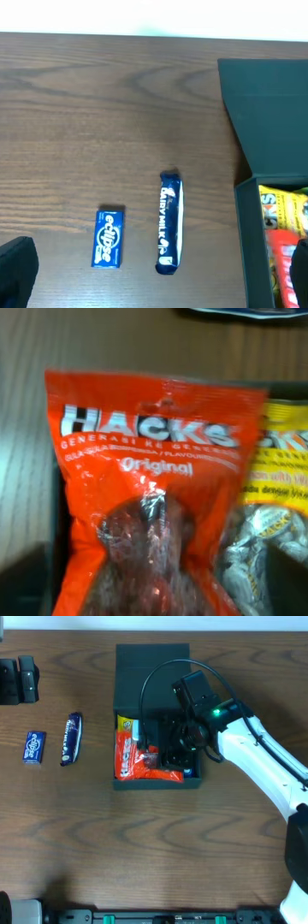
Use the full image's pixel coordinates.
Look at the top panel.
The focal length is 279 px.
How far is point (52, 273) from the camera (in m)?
0.39
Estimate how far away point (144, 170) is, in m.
0.45
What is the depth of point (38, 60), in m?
0.49
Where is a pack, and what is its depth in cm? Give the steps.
Location: (109, 237)
Opposite edges: (106, 267), (109, 211)
Size in the image = sqrt((109 - 106)^2 + (267 - 211)^2) = 56 px
Actual size: about 7.6 cm
Distance = focal length * actual size / size in the image = 279 * 7.6 / 56 = 37.9 cm
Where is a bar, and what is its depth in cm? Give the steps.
Location: (170, 217)
Opposite edges: (158, 221), (182, 222)
Size in the image = sqrt((182 - 158)^2 + (222 - 221)^2) = 24 px
Actual size: about 3.6 cm
Distance = focal length * actual size / size in the image = 279 * 3.6 / 24 = 41.9 cm
